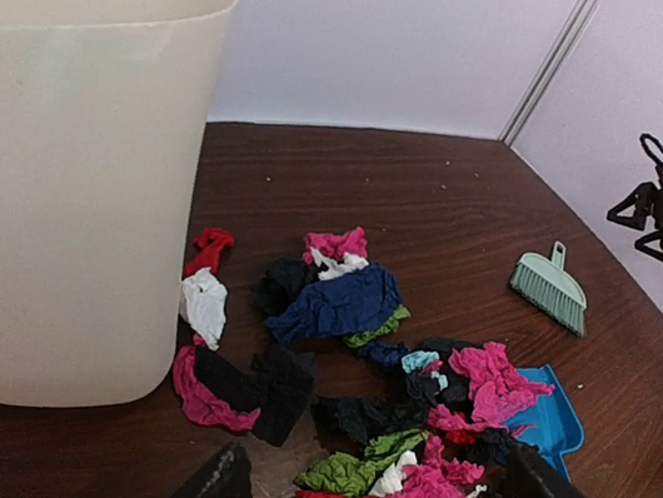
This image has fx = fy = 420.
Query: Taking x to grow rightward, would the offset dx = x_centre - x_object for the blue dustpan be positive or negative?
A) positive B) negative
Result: B) negative
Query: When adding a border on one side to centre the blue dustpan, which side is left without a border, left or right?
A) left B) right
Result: A) left
